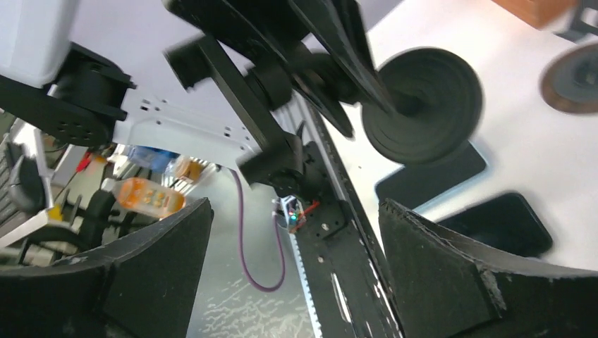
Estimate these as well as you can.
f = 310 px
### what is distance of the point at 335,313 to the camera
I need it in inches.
Approximately 17.3 inches.

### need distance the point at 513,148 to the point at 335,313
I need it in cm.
My estimate is 32.3 centimetres.

